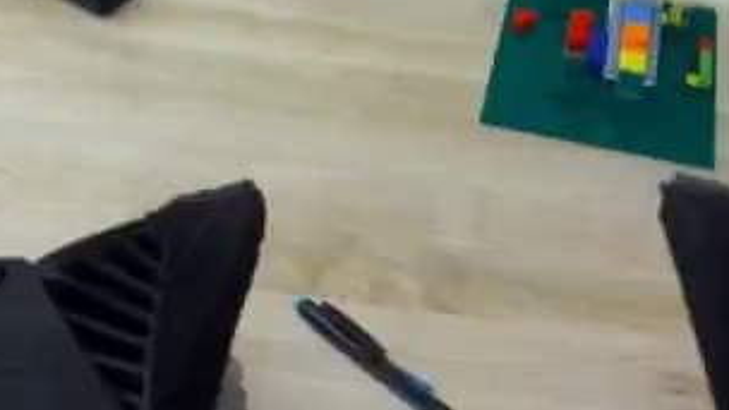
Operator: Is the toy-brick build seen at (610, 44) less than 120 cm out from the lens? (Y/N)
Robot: Y
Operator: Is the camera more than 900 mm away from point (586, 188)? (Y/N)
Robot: N
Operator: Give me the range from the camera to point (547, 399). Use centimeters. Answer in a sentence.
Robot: Point (547, 399) appears at a camera distance of 48.0 cm.
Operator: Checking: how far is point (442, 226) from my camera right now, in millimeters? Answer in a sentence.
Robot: Measured from the camera, point (442, 226) is 542 mm away.
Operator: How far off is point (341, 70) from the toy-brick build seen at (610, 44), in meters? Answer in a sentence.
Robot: The distance from the toy-brick build seen at (610, 44) to point (341, 70) is 0.187 m.
